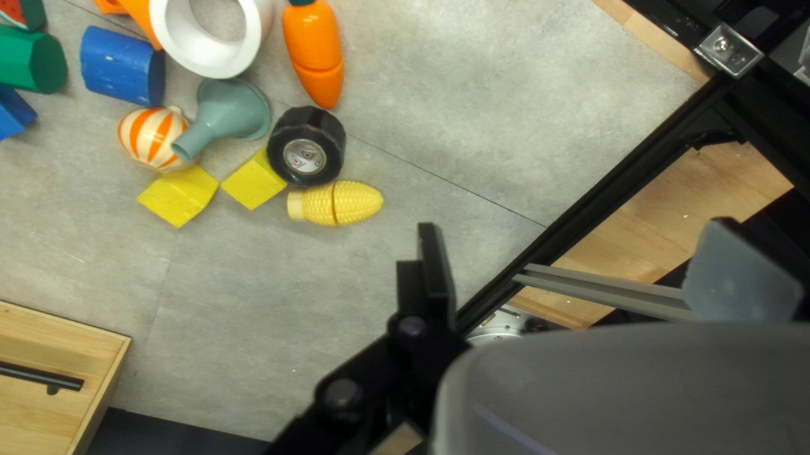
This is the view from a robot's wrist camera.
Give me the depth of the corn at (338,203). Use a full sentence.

Relative to the camera, the corn at (338,203) sits at a depth of 36.7 centimeters.

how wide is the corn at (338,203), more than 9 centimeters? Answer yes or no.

No.

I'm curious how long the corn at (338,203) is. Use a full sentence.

At full length, the corn at (338,203) measures close to 8.1 centimeters.

